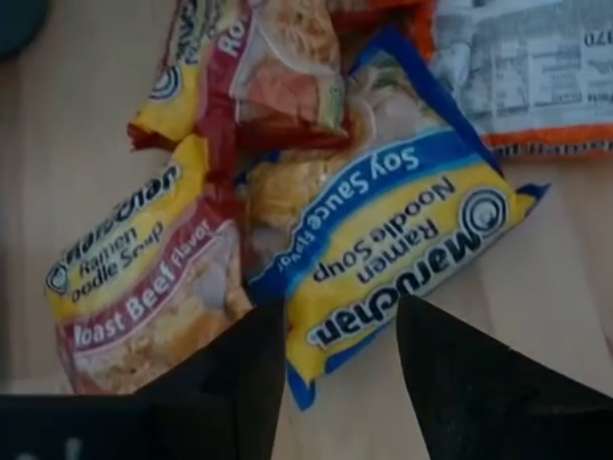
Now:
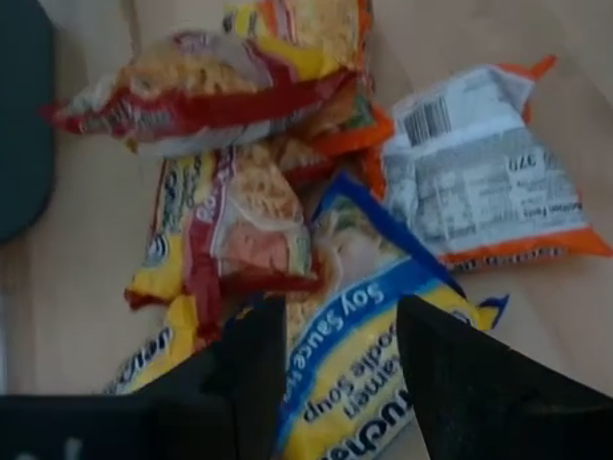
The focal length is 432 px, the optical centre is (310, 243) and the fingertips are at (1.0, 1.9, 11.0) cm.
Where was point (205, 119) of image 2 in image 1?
out of view
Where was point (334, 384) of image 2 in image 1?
[350, 248]
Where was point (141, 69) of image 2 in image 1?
out of view
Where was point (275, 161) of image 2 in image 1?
out of view
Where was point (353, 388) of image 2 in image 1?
[370, 253]
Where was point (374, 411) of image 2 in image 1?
[389, 279]
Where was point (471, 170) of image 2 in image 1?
[538, 41]
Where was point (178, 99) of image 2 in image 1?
out of view
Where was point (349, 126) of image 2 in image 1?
out of view
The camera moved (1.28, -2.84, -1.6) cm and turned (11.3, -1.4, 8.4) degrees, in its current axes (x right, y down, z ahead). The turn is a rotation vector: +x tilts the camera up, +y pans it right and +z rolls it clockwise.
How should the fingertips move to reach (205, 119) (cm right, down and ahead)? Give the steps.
Same point in image 1: out of view, so can't triangulate
Depth ≈ 17.9 cm
Right of the camera = (x − centre x) × depth / focal length = (205 − 310) × 17.9 / 432 = -4.4 cm
Down from the camera = (y − centre y) × depth / focal length = (119 − 243) × 17.9 / 432 = -5.1 cm
From the fingertips = (right, down, depth) − fingertips = (-4.4, -5.1, 17.9) − (1.0, 1.9, 11.0) = (-5.4, -7.0, 6.9) cm
Is that point where the fingertips would close? no
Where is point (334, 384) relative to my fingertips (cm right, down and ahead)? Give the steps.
Same point in image 1: (350, 248)
Lens distortion: small
With the camera's turn undone = (350, 248) rotated by (-11.3, 1.4, -8.4) degrees = (368, 327)
Parallax in y = 327 − 384 = -57 px
Pixels from centre = 327 − 243 = 84 px
Depth = (focal length × move down − pixels from centre × move ahead) / parallax = (432 × (-2.84) − 84 × (-1.6)) / (-57) = (-1226.88 − (-134.4)) / (-57) = -1092.48 / (-57) = 19.2 cm
Right of the camera = (x − centre x) × depth / focal length = (334 − 310) × 19.2 / 432 = 1.1 cm
Down from the camera = (y − centre y) × depth / focal length = (384 − 243) × 19.2 / 432 = 6.3 cm
From the fingertips = (right, down, depth) − fingertips = (1.1, 6.3, 19.2) − (1.0, 1.9, 11.0) = (0.1, 4.4, 8.2) cm
Is that point where the fingertips would close? no
